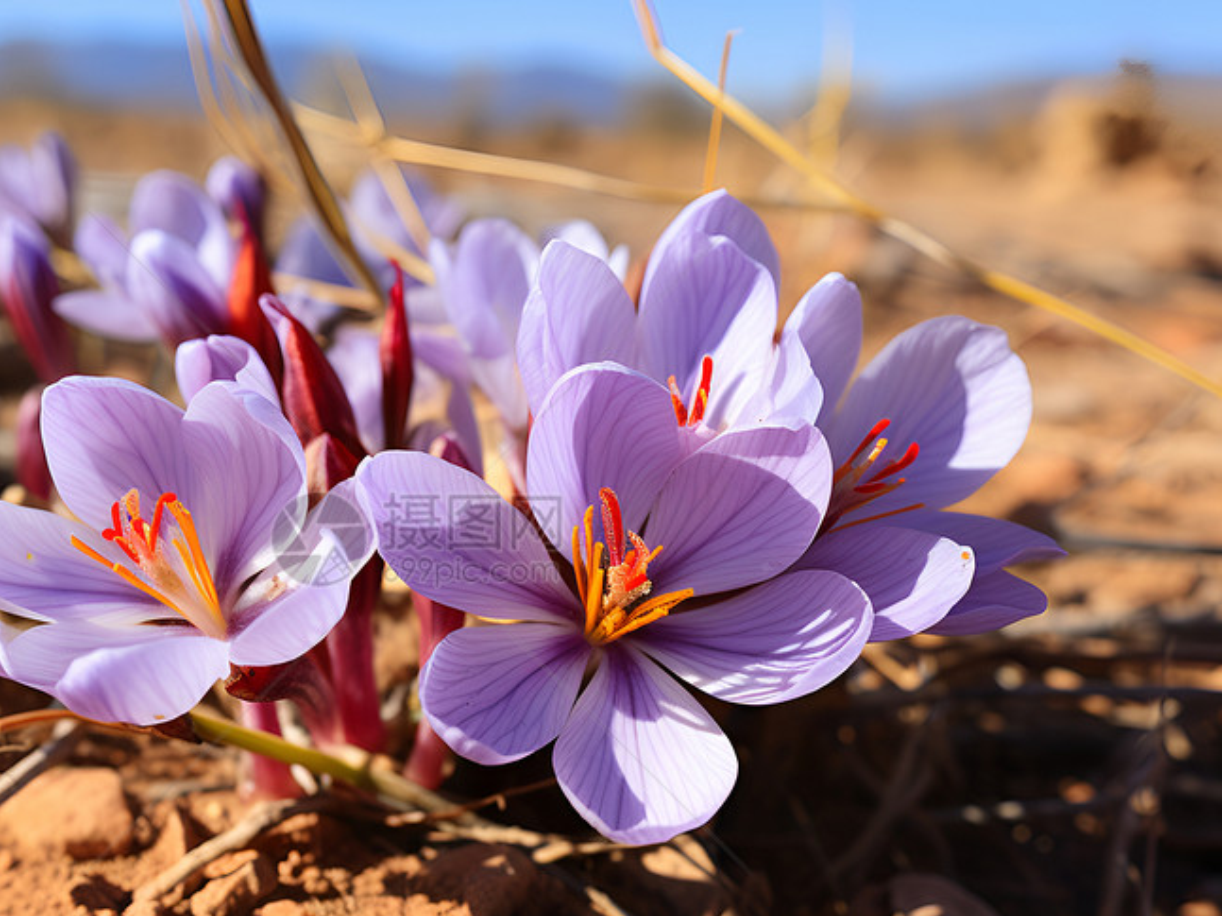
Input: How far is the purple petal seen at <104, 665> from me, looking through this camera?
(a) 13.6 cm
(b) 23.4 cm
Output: (a) 13.6 cm
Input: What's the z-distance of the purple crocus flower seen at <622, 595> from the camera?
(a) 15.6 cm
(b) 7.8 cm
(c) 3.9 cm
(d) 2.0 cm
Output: (a) 15.6 cm
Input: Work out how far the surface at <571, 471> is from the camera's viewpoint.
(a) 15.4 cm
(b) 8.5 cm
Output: (a) 15.4 cm
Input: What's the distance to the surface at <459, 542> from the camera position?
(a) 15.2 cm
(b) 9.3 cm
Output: (a) 15.2 cm
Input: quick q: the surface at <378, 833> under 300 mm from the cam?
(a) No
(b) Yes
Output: (b) Yes
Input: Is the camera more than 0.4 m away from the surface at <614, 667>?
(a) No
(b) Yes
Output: (a) No
